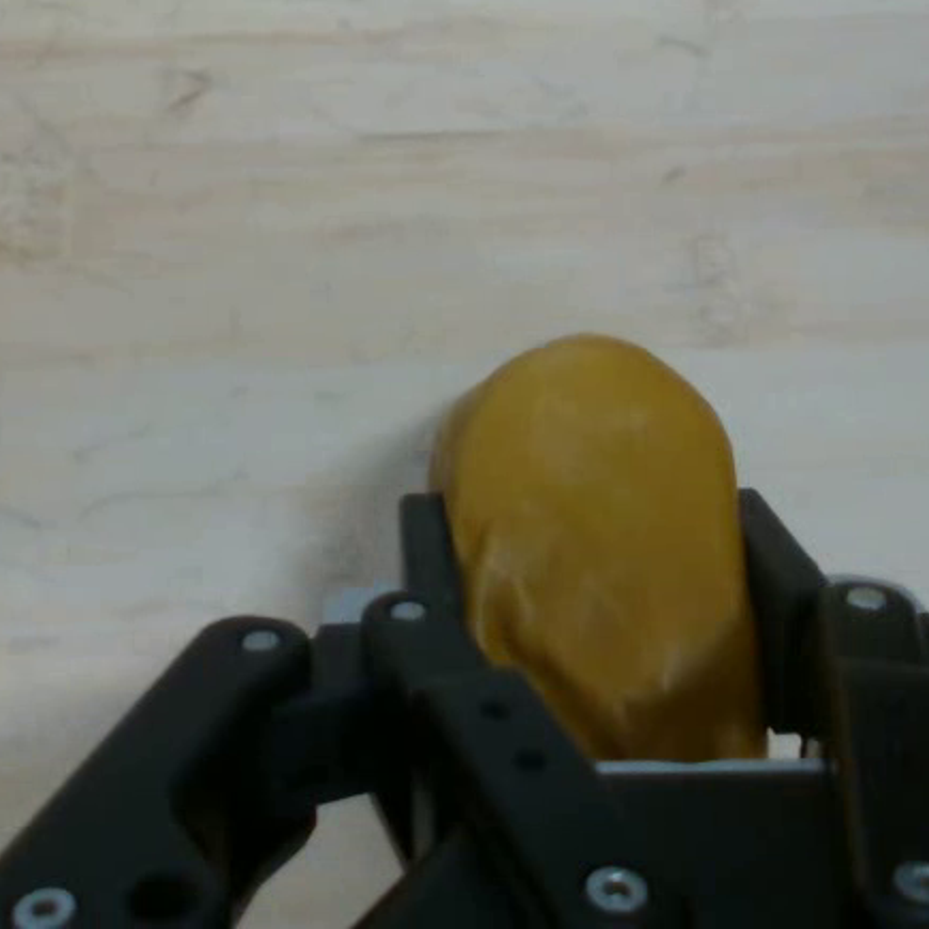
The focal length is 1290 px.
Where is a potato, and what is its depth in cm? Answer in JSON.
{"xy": [609, 524], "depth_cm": 17.1}
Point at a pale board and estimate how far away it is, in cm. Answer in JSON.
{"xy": [120, 225], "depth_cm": 22.9}
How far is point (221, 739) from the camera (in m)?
0.125
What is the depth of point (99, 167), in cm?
23.3
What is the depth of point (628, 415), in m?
0.183
